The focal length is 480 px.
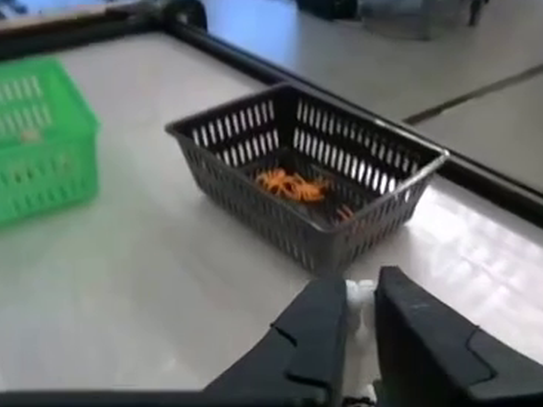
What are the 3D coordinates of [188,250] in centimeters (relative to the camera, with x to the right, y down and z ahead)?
(-5.1, 3.0, 30.8)

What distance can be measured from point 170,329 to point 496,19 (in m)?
3.857

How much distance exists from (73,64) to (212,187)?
349mm

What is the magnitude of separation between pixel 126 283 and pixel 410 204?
17.6 cm

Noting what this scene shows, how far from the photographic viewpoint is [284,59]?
9.179 feet

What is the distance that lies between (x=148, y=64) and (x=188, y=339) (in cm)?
40.5

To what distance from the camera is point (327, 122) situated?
1.171 ft

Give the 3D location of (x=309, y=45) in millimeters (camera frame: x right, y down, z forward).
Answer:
(246, -977, 2978)

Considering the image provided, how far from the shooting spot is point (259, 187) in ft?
0.898

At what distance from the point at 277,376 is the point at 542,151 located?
2.238 metres

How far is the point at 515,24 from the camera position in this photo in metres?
3.340

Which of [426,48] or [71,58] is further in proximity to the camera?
[426,48]

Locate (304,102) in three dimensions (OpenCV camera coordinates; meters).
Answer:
(0.026, -0.077, 0.371)

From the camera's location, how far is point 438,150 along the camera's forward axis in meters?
0.293

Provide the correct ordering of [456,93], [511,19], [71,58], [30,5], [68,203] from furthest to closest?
[511,19], [30,5], [456,93], [71,58], [68,203]

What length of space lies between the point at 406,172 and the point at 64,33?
0.509 m

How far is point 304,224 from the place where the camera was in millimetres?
252

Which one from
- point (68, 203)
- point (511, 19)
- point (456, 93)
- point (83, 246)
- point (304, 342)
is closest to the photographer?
point (304, 342)

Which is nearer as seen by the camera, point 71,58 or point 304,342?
point 304,342

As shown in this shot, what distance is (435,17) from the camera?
345.0 cm

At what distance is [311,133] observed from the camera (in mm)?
373

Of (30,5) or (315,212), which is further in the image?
(30,5)

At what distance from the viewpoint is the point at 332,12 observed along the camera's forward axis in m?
3.313
